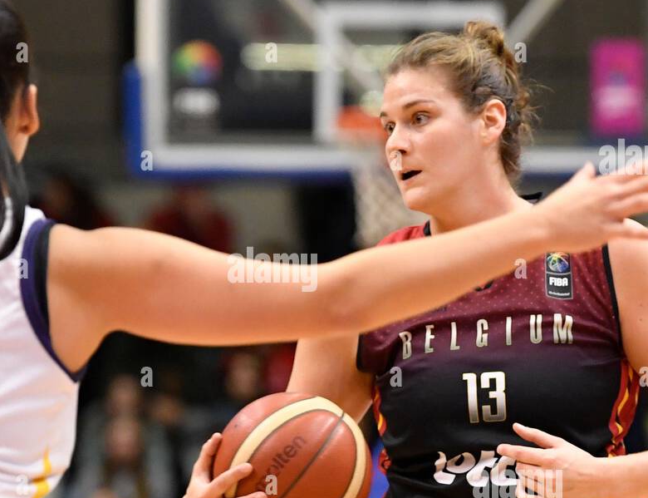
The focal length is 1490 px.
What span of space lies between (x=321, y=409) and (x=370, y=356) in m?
0.17

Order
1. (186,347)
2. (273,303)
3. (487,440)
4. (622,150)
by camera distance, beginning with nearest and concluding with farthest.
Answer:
(273,303) → (487,440) → (622,150) → (186,347)

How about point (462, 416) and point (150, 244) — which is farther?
point (462, 416)

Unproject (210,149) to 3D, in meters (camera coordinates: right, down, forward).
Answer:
(-0.61, -0.54, 8.02)

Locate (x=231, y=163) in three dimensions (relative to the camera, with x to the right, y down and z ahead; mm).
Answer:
(-497, -459, 7985)

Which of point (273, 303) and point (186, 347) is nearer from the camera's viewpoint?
point (273, 303)

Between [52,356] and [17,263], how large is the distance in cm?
17

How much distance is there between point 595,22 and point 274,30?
188 centimetres

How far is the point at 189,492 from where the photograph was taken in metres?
3.21

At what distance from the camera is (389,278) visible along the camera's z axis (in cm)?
253

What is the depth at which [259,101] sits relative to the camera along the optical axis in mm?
8572

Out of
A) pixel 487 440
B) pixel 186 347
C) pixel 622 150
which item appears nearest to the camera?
pixel 487 440

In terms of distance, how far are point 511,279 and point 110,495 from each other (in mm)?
5977

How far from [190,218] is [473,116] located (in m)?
6.88

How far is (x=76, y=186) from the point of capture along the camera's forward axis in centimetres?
995

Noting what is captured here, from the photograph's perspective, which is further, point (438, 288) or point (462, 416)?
point (462, 416)

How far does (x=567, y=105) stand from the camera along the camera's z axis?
8.38 meters

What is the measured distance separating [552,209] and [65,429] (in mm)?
932

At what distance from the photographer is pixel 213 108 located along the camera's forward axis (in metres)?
8.40

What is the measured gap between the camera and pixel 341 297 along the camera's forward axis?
2.52 meters

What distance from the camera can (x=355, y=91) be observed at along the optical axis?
8382mm

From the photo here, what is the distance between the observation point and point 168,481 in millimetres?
9163

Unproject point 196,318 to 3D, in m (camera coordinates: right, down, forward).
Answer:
(-0.21, 0.12, 2.49)
